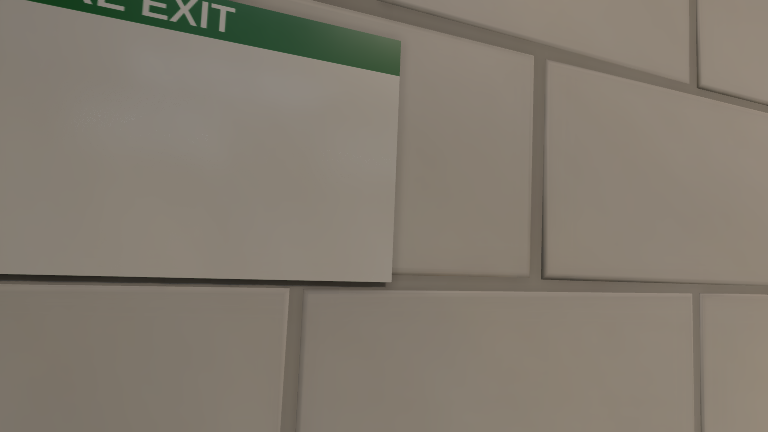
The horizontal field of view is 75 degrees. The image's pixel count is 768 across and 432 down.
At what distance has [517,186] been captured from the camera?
464 mm

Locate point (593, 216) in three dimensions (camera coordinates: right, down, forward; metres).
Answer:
(0.208, 0.001, 0.499)

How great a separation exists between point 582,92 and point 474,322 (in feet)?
0.842

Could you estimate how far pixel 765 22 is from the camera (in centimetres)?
63.9

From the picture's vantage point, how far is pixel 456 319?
1.409 ft

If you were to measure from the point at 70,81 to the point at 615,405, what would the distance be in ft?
1.765

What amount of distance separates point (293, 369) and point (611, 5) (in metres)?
0.481

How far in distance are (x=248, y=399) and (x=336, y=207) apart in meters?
0.152

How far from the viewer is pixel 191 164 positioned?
0.347m

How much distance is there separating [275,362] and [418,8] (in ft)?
1.026

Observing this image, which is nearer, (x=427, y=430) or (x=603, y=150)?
(x=427, y=430)

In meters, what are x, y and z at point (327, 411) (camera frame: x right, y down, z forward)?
(-0.043, 0.147, 0.379)

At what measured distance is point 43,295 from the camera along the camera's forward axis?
31.2 centimetres

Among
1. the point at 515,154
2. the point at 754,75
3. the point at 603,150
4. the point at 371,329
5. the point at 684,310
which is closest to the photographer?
the point at 371,329

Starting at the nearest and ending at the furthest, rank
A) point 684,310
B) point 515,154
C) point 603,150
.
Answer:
point 515,154, point 603,150, point 684,310

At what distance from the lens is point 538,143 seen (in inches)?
18.88

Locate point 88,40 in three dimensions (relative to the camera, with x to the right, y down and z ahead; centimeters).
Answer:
(-19.2, -11.4, 32.6)

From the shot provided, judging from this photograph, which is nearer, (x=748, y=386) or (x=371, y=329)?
(x=371, y=329)

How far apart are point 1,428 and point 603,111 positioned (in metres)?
0.552

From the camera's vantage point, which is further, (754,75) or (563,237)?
(754,75)

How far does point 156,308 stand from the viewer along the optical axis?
33.7cm

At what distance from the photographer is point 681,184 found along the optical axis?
21.84 inches

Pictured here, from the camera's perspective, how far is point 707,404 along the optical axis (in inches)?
21.67
